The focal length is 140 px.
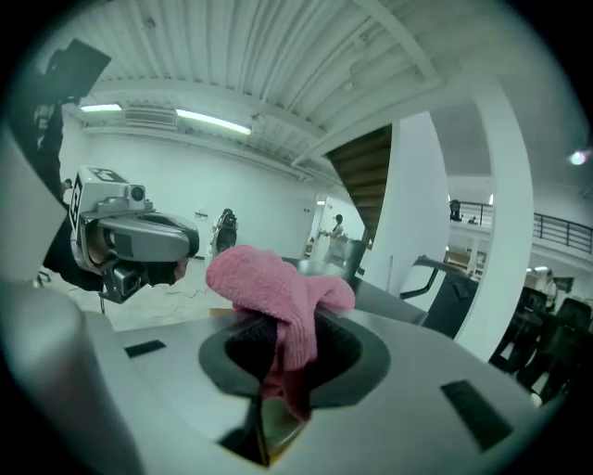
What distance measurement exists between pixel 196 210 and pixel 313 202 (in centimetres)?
312.4

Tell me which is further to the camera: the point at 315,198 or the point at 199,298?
the point at 315,198

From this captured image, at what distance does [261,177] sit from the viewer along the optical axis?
3342mm

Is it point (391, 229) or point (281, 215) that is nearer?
point (391, 229)

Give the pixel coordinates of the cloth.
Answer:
[273,288]

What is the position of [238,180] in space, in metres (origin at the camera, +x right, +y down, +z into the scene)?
(-1.346, -1.309, 3.123)

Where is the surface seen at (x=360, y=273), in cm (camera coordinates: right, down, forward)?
(101.9, 59.0, 198.5)

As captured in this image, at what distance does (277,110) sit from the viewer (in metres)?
1.634

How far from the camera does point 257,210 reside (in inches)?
135.52

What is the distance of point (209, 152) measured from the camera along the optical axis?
8.812 ft

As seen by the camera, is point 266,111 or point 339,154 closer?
point 266,111

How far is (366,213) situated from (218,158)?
3.631 meters

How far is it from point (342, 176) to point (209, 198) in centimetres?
297.2

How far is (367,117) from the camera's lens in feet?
3.870

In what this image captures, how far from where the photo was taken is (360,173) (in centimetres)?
234.6

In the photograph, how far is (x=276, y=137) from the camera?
2.484 metres

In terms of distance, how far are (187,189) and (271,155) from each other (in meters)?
2.170

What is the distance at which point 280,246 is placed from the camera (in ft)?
12.778
